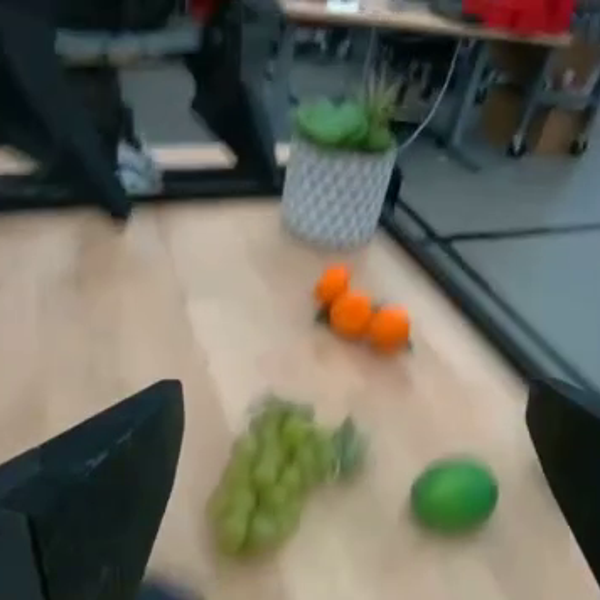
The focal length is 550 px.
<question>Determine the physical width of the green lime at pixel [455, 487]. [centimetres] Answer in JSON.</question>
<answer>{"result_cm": 6.2}</answer>
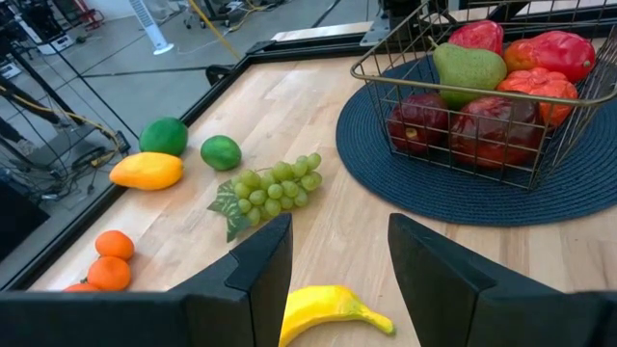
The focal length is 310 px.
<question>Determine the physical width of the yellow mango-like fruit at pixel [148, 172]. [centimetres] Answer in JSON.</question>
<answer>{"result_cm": 5.6}</answer>
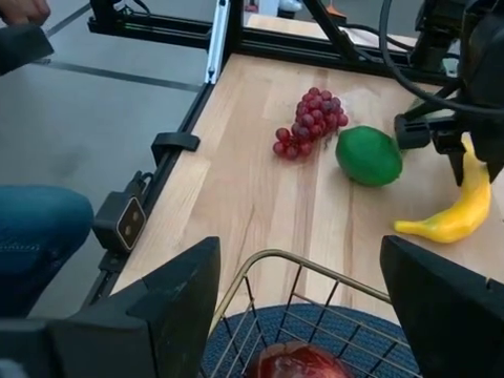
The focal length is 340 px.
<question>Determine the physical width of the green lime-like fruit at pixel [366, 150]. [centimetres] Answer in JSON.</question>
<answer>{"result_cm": 7.5}</answer>
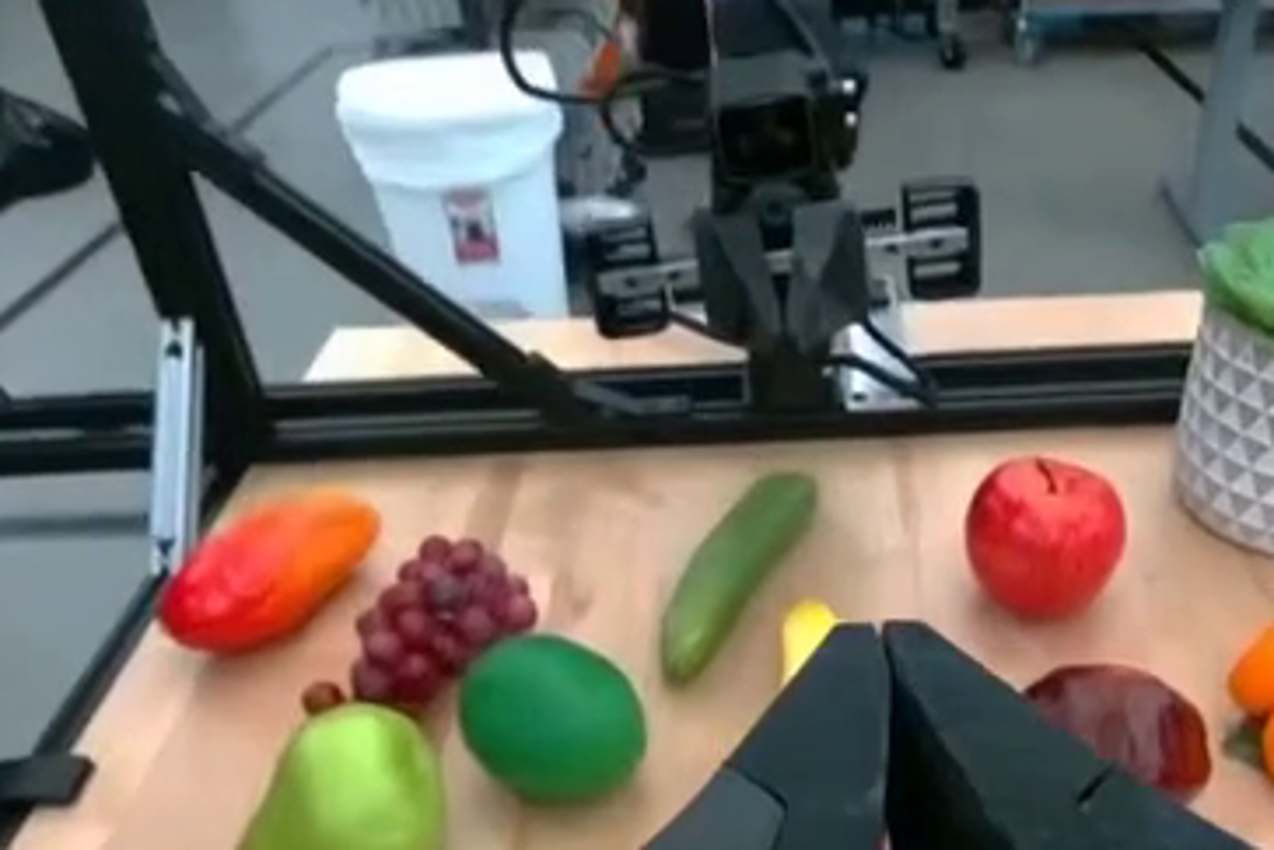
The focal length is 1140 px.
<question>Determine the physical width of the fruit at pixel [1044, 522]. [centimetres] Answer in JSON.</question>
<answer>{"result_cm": 7.6}</answer>
